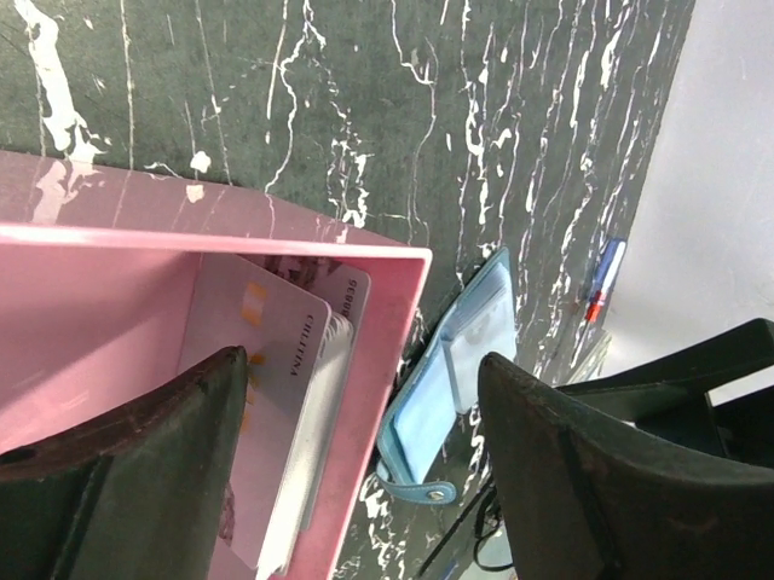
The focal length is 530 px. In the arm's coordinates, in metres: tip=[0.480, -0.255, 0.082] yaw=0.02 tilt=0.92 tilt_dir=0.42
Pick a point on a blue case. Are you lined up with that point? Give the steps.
Blue case: pixel (474, 331)
Going straight down, the gripper lands at: (359, 357)
Gap right in the image ≈ 0.165 m
Gap up in the image ≈ -0.104 m (as if seen from straight overhead; perspective puts the point's pixel above the landing spot)
Image right, in the arm's axes = (cos(yaw), sin(yaw)) = (cos(0.02), sin(0.02)) = (1.000, 0.020)
Image up, in the arm's axes = (-sin(yaw), cos(yaw)) = (-0.020, 1.000)
Move = gap right · image right + gap up · image up = 0.165 · (1.000, 0.020) + (-0.104) · (-0.020, 1.000) = (0.167, -0.101) m
Goal = tip + move = (0.480, -0.255) + (0.167, -0.101) = (0.647, -0.356) m
Distance to move = √(0.167² + (-0.101)²) = 0.195 m
Lined up (within 0.02 m)? 0.195 ≥ 0.02, so no
